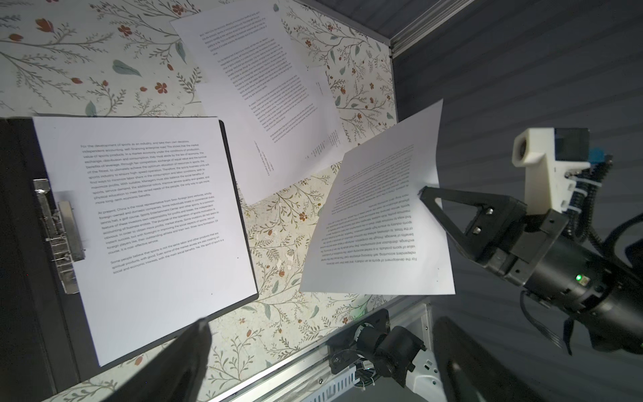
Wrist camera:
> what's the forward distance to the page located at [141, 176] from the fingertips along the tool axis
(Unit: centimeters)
24.9 centimeters
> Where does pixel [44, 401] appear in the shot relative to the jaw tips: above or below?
below
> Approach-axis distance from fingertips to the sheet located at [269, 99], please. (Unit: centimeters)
43.2 centimeters
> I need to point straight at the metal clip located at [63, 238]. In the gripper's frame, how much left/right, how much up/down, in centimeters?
31.0 centimeters to the left and 7.2 centimeters down
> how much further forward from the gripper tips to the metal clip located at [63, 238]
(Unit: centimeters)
16.8 centimeters
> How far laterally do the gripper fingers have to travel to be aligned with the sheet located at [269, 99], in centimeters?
10.0 centimeters to the left
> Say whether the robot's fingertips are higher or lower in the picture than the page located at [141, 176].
lower
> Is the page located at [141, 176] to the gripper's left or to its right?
left
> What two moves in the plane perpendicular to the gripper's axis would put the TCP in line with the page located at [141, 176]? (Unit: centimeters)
25.7 centimeters to the left and 2.9 centimeters down
